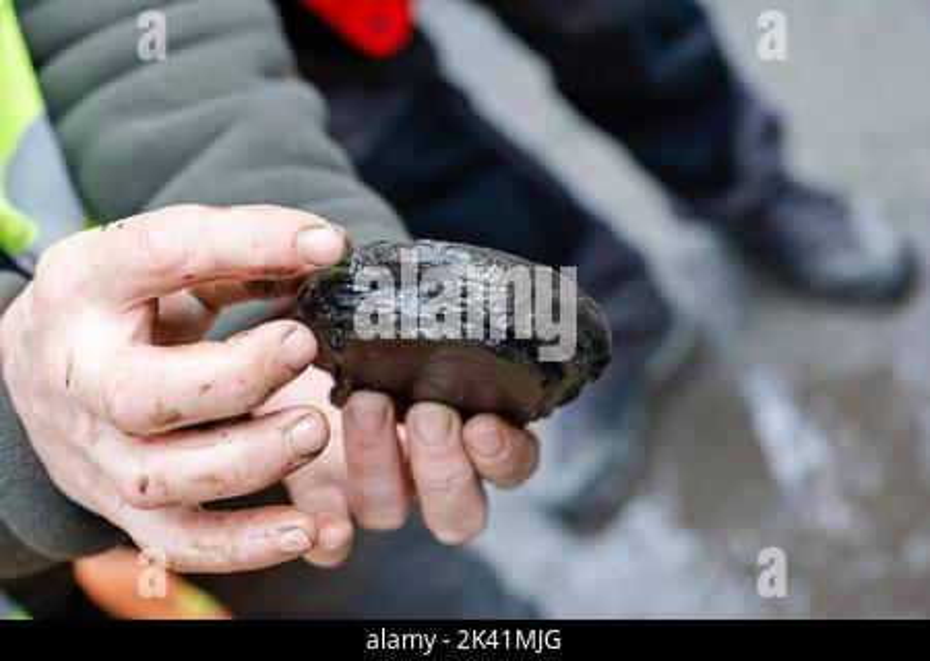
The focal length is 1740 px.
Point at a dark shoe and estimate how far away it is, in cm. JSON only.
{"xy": [612, 420], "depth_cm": 164.8}
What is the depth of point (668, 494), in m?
1.601
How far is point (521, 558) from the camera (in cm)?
159.6
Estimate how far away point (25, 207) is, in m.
1.074
